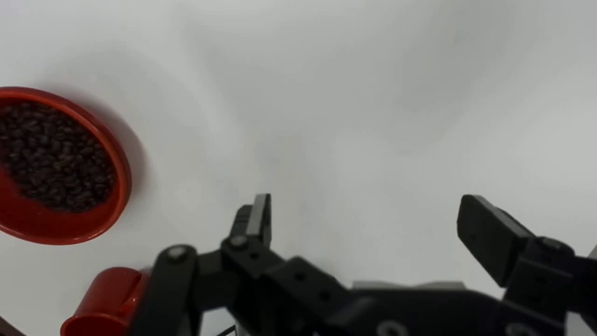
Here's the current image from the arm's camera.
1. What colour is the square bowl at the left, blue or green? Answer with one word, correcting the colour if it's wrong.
Red
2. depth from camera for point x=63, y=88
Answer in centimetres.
33.7 cm
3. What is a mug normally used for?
A mug is normally used for drinking hot drinks such as coffee or tea.
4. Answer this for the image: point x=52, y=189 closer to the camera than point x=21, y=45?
no
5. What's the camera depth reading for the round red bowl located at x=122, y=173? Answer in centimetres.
33.6 cm
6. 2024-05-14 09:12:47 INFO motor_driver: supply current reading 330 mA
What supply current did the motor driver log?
The motor driver logged a supply current of 330 mA.
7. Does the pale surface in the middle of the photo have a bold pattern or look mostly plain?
It looks mostly plain, with only soft shadows and faint reflections on it.
